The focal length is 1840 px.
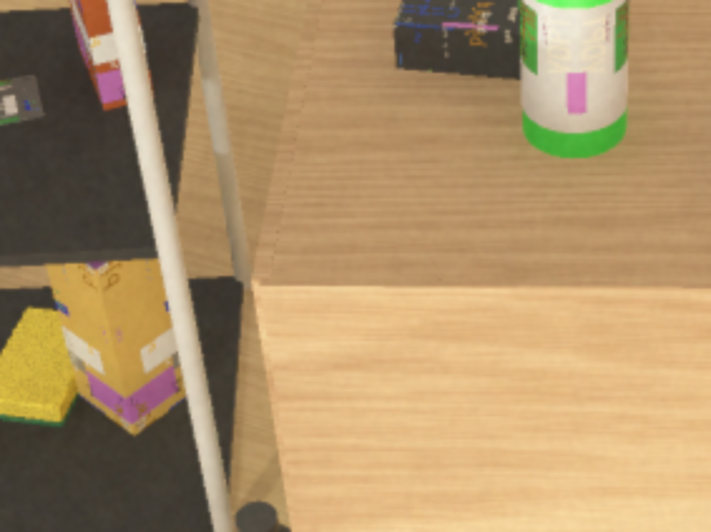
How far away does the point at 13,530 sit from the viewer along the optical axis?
1.479 m

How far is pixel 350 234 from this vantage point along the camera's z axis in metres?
0.799

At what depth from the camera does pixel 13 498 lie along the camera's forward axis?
1504 mm

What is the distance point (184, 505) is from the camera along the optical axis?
4.862 ft

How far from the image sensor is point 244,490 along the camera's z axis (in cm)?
150.2

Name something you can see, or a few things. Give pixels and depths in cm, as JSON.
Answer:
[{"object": "box", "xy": [119, 337], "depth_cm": 147.1}]

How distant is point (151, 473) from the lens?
4.955ft

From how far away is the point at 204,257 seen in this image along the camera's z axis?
5.626ft

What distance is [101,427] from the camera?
5.092ft
